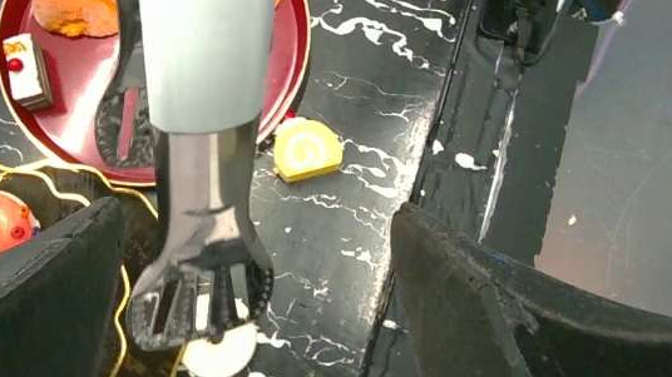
Input: If the gripper shifted slightly left, as seen from its camera, would its distance to the orange pastry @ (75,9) become larger or smaller?
(1) smaller (2) larger
Output: 1
Input: In a top-bottom mirrored copy of this photo, which side shows the orange pastry, right or left?
(1) right (2) left
Output: 2
